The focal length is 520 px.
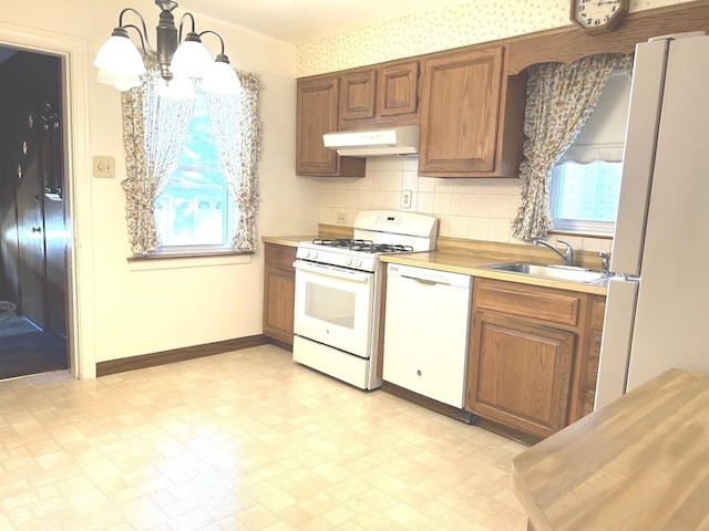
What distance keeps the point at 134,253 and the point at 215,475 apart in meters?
1.76

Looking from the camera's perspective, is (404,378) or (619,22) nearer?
(619,22)

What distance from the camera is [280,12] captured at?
3.44m

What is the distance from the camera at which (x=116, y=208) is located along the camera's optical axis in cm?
333

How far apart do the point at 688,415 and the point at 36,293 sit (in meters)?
4.92

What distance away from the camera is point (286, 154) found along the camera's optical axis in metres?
4.21

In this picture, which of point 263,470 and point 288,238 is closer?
point 263,470

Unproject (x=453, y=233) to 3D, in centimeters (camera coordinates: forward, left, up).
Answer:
(352, -67, 21)

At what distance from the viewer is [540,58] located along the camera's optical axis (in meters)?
2.77

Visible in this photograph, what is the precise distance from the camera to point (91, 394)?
3080 mm

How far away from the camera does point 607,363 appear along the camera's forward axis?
152 cm

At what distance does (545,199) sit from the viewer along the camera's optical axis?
3008mm

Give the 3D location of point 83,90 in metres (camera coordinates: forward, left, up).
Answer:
(3.11, 1.61, 1.05)

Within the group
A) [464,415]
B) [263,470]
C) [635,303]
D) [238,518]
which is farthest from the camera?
[464,415]

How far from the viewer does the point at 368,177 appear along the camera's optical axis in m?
4.07

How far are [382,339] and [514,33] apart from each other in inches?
75.4

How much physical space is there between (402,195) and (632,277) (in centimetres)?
242

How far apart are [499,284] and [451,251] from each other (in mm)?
912

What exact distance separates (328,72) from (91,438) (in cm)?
292

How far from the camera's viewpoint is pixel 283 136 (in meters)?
4.17

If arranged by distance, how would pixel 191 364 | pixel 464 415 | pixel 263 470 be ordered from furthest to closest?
pixel 191 364 → pixel 464 415 → pixel 263 470

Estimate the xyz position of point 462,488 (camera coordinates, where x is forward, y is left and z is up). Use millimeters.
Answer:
(2223, -460, -951)
